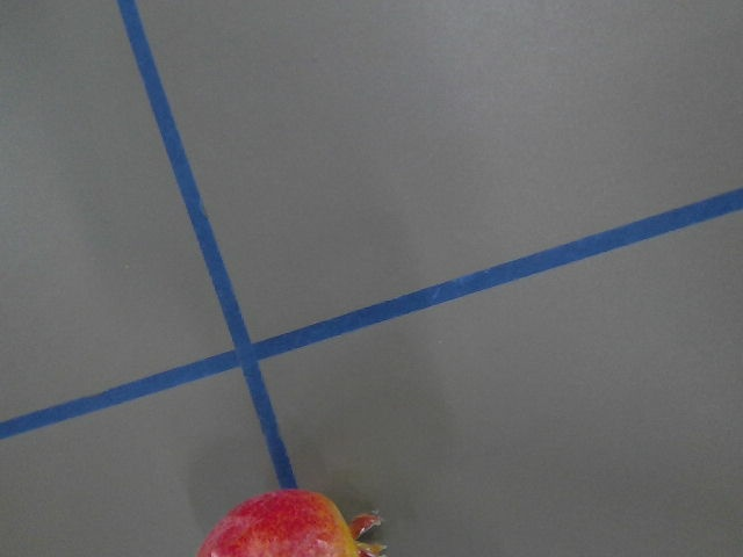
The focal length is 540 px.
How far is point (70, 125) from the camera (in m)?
0.306
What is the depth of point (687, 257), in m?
0.259
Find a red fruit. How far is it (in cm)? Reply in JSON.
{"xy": [287, 522], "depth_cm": 23.6}
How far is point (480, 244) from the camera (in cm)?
27.4
